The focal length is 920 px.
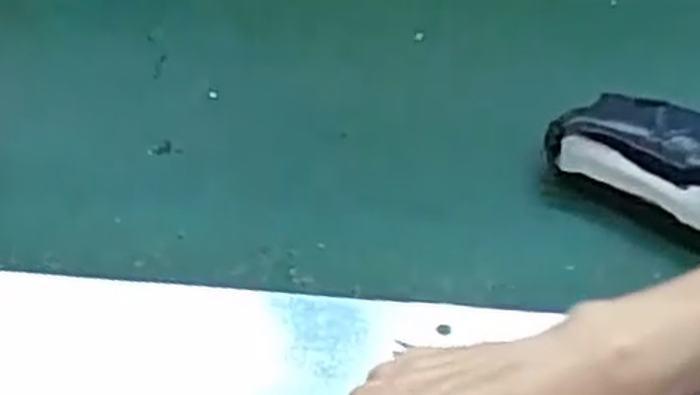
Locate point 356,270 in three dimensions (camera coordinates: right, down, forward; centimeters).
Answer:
(0.5, 6.1, 76.6)

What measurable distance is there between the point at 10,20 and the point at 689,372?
3.568ft

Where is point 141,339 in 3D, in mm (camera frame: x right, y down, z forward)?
(-154, 105, 667)

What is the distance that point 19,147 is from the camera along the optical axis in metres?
0.94

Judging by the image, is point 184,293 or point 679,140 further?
point 679,140

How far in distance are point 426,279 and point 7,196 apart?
0.41 m

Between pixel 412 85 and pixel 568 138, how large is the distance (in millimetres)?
343

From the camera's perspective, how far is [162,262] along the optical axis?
0.77m

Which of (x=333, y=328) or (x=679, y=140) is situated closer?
(x=333, y=328)

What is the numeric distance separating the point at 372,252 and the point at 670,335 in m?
0.49

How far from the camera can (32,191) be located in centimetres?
86.1

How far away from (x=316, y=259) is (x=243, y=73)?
35.0 cm

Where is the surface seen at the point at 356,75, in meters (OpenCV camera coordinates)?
(0.007, -0.147, 1.127)

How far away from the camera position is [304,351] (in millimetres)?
649

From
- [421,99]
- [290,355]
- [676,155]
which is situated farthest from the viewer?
[421,99]

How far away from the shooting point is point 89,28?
1175 mm

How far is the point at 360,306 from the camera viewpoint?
68.2cm

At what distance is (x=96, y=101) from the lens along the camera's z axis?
99.6 centimetres

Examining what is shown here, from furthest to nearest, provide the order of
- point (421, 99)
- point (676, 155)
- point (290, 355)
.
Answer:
point (421, 99)
point (676, 155)
point (290, 355)

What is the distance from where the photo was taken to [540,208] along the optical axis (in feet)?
2.73

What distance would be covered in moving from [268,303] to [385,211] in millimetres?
201

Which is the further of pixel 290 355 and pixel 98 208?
pixel 98 208

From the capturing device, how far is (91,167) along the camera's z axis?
2.904ft
